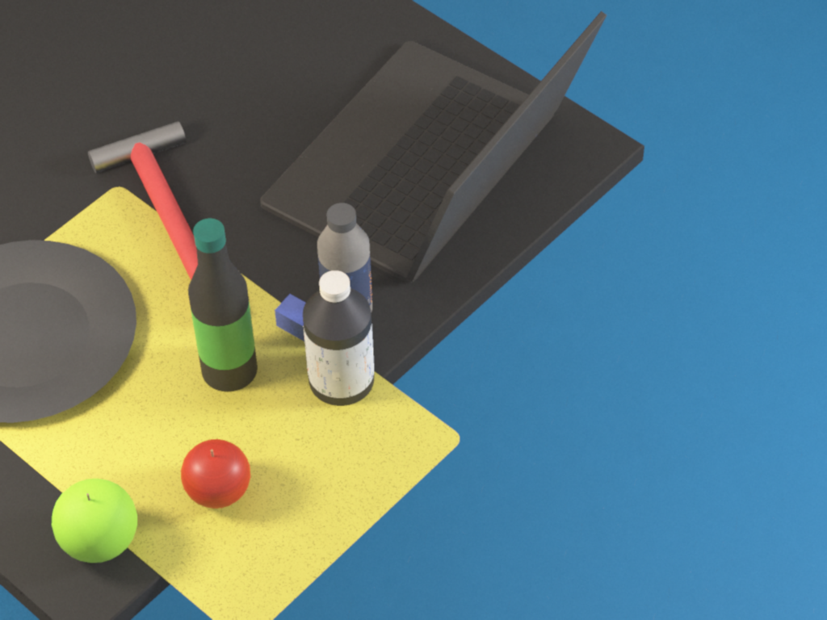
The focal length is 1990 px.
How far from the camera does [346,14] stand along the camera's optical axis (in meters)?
2.444

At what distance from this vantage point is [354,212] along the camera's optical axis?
6.706 feet

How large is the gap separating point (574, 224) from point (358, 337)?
1.183 m

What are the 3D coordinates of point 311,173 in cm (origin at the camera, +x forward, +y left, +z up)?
(227.1, 11.7, 15.6)

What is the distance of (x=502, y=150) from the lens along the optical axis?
6.996 feet

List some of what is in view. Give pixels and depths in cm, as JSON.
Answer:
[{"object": "bottle", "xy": [338, 341], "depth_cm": 199.8}]

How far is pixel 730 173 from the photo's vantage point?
3.198 m

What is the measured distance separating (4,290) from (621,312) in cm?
114.2

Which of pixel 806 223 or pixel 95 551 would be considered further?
pixel 806 223

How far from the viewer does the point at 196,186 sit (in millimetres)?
2276

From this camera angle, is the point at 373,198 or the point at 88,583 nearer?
the point at 88,583

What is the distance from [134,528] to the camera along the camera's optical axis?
1954 millimetres

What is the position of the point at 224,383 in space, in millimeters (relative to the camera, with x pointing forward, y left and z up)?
(2089, 198, -78)

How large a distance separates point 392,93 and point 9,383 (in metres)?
0.576

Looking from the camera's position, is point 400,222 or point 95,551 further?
point 400,222

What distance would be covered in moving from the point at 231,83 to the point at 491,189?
352 mm

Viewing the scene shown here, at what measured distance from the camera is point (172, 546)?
1986 mm

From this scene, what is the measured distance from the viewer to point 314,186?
225.8 centimetres
